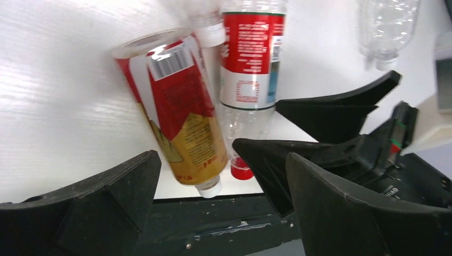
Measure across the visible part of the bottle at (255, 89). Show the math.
Real size ≈ 5.8 cm
Edge pixels: (221, 88), (275, 90)
Apparent size = √((275 - 221)² + (90 - 88)²) = 54 px
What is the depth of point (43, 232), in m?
0.059
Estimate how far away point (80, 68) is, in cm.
19.9
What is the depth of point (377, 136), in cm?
15.4
